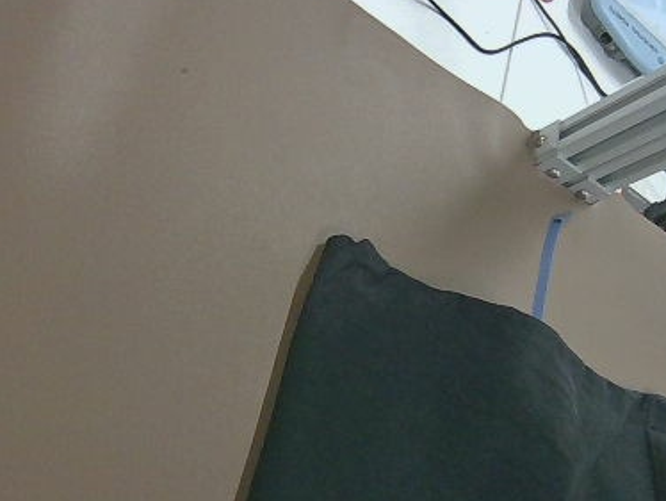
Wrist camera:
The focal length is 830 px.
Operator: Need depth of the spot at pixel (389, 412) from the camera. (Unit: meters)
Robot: 0.469 m
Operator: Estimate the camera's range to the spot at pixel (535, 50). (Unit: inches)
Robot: 32.2 in
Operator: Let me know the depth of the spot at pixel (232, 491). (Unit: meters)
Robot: 0.410 m
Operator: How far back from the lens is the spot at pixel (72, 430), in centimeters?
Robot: 37.9 cm
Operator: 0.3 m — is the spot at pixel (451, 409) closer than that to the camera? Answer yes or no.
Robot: no
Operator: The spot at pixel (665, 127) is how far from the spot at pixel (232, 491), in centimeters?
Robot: 34.9 cm
